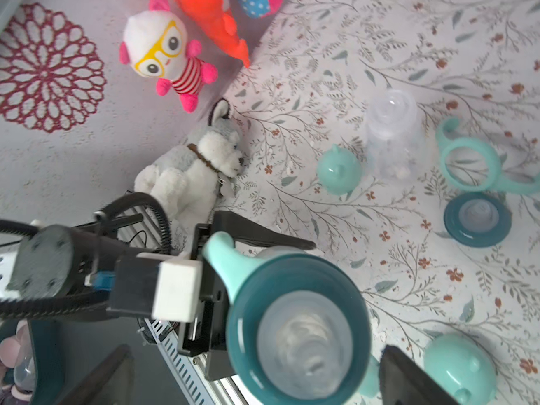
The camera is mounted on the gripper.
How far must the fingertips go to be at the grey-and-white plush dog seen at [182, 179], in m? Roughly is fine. 0.43
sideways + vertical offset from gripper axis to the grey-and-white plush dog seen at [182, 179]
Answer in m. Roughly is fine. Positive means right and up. [-0.14, -0.09]
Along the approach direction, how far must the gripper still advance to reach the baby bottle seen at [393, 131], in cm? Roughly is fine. 25
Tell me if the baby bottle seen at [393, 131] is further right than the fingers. yep
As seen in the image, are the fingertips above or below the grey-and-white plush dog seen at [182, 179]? below
